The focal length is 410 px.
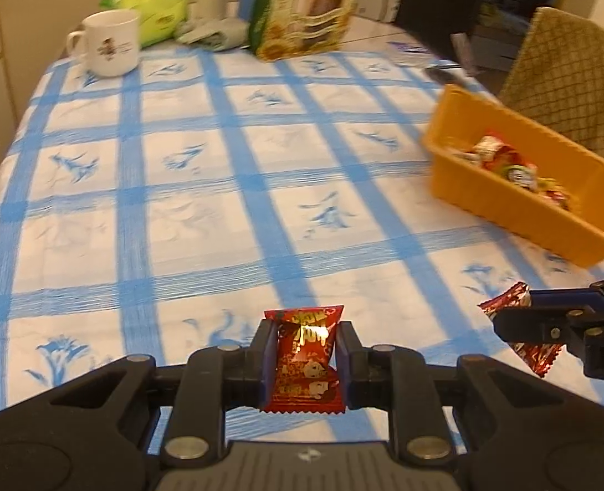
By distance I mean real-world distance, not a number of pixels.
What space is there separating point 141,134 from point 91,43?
187 millimetres

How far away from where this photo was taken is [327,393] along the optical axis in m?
0.138

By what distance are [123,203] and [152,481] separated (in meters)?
0.335

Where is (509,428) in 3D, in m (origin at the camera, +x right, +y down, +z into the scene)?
(0.036, 0.033, 0.061)

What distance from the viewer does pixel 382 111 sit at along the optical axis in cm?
54.7

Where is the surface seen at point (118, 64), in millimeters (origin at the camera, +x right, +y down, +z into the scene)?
(-255, -248, 494)

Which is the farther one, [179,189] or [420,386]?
[179,189]

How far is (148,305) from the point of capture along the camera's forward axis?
0.933 feet

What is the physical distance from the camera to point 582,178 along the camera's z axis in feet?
1.577

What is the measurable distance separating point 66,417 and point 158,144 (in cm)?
39.5

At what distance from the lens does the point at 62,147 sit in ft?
1.276

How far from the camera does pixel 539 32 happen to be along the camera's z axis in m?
0.871

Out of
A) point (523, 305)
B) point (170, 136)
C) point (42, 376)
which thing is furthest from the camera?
point (170, 136)

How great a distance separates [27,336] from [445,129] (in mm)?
490

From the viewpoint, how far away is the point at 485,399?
7.4 centimetres

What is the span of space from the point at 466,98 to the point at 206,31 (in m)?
0.410

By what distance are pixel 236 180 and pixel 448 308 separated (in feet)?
0.747

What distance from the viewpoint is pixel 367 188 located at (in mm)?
419

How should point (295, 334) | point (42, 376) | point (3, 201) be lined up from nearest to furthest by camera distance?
1. point (295, 334)
2. point (42, 376)
3. point (3, 201)

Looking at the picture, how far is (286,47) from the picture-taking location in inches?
23.91

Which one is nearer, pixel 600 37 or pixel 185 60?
pixel 185 60

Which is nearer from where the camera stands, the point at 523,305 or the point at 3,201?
the point at 523,305

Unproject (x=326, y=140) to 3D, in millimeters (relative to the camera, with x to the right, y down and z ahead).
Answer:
(28, -121, 467)
